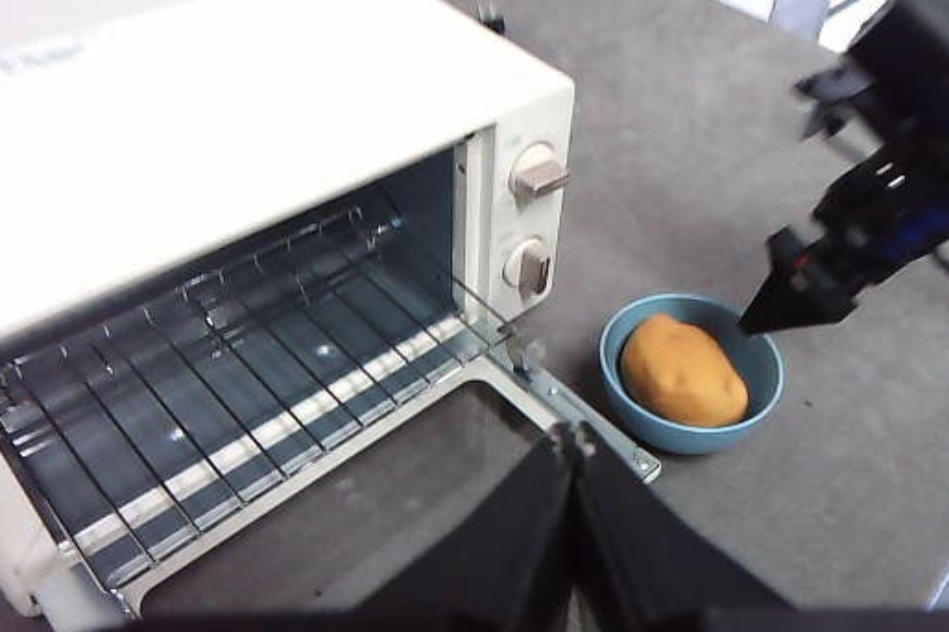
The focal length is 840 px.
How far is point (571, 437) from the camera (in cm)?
12.8
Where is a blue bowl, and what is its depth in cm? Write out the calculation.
Pixel: (756, 361)
Edge pixels: (604, 374), (781, 374)
Apparent size = 781 − 604 = 177 px
Actual size ≈ 11.6 cm
Distance = focal length × actual size ÷ apparent size = 840 × 11.6 ÷ 177 = 55.1 cm
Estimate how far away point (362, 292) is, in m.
0.580
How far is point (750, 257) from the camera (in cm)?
71.7
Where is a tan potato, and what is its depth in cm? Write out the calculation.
Pixel: (678, 372)
Edge pixels: (624, 349), (746, 398)
Apparent size = √((746 − 624)² + (398 − 349)²) = 131 px
Actual size ≈ 8.5 cm
Distance = focal length × actual size ÷ apparent size = 840 × 8.5 ÷ 131 = 54.5 cm
